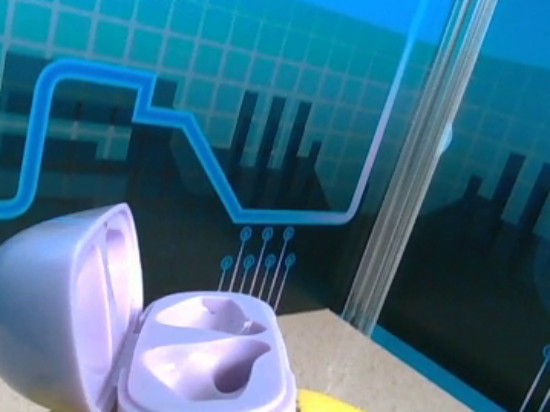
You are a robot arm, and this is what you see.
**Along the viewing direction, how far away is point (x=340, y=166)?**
~80.7 centimetres.

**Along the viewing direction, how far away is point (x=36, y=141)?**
~51.6 centimetres.

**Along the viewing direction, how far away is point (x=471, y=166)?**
~83.6 centimetres.

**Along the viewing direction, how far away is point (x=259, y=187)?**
~72.3 centimetres.

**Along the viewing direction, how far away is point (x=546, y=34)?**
~77.1 centimetres.

